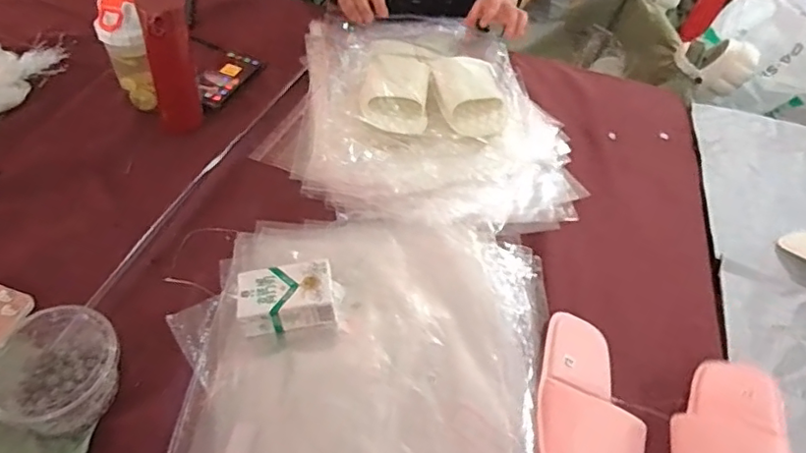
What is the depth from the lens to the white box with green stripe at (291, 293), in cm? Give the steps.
Edge pixels: (235, 307), (335, 290)
Real size across the line of sight ≈ 11.8 cm
Size in pixels = sqrt((335 - 235)^2 + (307 - 290)^2) = 101 px
Focal length ≈ 550 px
Depth = focal length * real size / size in pixels = 550 * 11.8 / 101 = 64.3 cm
